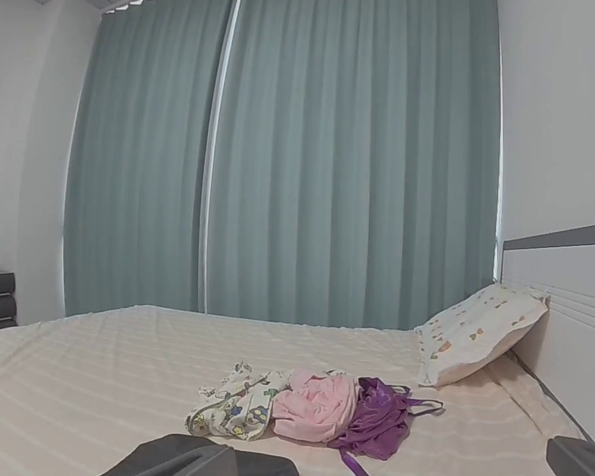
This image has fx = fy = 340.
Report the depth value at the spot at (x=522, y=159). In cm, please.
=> Approx. 121.0 cm
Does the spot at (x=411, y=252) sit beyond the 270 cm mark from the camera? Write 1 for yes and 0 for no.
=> 0
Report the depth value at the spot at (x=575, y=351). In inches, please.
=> Approx. 22.1 in
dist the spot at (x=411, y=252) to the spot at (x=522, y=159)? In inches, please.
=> Approx. 31.9 in
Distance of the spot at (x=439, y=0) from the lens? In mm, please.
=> Approx. 1826 mm
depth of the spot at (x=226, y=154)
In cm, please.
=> Approx. 226.3 cm
